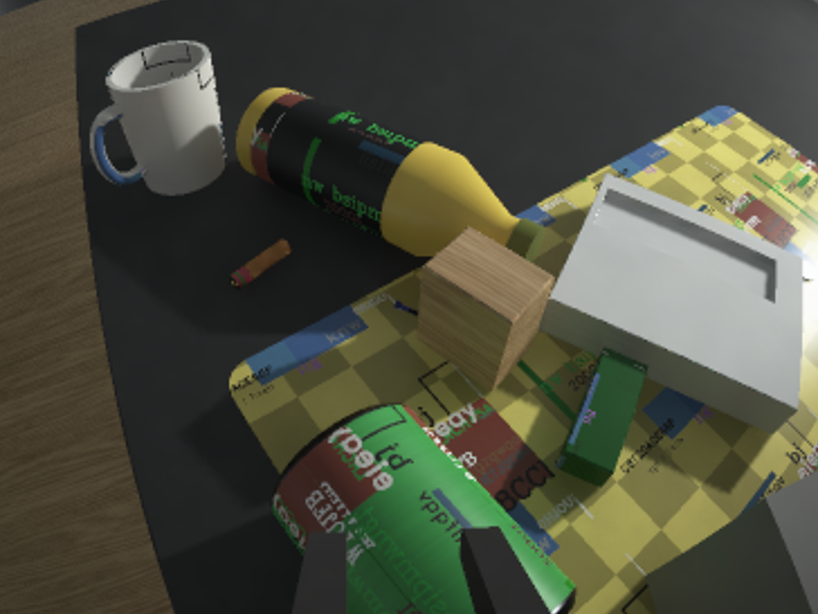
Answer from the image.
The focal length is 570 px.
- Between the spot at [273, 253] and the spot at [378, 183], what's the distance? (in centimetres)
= 8.3
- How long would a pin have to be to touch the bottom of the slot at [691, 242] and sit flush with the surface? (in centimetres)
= 0.7
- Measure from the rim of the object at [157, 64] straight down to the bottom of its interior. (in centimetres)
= 9.2
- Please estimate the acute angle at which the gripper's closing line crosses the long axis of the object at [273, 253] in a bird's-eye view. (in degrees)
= 46
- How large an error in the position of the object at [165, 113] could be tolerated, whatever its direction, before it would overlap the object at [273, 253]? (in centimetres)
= 9.6
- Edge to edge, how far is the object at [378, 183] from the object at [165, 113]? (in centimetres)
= 2.8
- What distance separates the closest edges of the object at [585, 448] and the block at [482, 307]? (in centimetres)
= 3.8
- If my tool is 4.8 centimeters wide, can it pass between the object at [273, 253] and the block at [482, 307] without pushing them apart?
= yes
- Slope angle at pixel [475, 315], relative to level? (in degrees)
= 89
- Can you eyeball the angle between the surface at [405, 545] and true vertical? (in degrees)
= 77
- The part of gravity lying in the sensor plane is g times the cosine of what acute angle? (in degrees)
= 51
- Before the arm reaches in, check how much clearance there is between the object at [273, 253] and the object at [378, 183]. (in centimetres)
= 3.2
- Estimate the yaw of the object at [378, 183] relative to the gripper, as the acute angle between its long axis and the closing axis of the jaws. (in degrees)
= 38
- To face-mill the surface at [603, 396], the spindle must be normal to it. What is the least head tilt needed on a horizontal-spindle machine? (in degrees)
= 89
